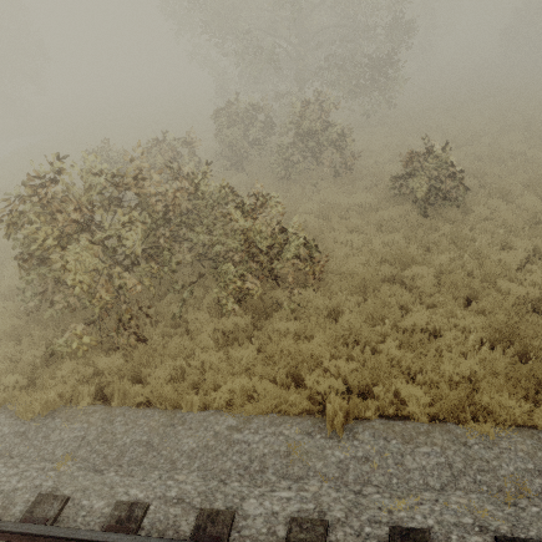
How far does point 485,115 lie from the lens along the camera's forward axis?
2277 cm

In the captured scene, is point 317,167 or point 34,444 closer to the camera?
point 34,444

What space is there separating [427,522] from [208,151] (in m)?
20.7

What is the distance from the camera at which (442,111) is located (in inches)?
949

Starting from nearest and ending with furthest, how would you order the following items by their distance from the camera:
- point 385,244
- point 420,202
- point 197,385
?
1. point 197,385
2. point 385,244
3. point 420,202

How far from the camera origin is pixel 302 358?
6.61 m

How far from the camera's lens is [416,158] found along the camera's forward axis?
35.6 feet

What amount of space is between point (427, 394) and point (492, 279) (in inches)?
136

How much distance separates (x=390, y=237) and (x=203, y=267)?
4.73 meters

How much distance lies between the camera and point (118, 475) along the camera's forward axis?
4982 mm

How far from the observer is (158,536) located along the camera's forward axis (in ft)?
13.7

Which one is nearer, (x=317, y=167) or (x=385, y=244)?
(x=385, y=244)

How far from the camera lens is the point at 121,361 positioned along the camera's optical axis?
7253 millimetres

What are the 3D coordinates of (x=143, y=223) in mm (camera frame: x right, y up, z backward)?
(-2426, 867, -8029)

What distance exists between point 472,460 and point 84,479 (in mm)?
4840

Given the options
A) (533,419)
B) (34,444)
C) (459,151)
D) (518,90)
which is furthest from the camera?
(518,90)

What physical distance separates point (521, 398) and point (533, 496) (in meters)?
1.81

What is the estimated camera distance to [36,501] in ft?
15.5

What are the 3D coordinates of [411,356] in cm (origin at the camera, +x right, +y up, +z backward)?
(241, -148, -653)

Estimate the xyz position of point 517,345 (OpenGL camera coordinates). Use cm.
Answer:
(410, -125, -625)

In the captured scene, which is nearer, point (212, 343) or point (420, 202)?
point (212, 343)
